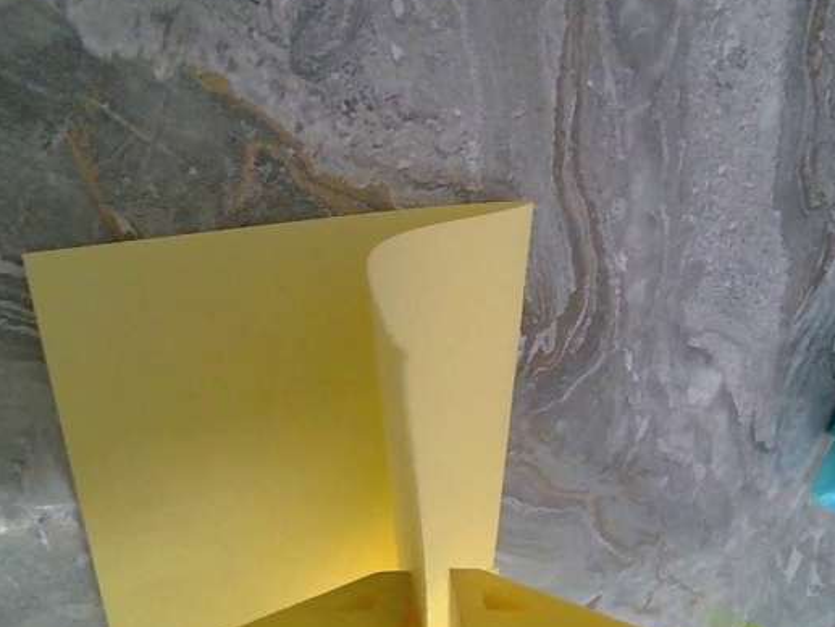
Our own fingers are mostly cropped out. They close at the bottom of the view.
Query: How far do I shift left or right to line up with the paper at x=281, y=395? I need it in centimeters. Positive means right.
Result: -2.6
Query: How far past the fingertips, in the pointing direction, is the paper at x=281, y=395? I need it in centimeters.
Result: 3.2
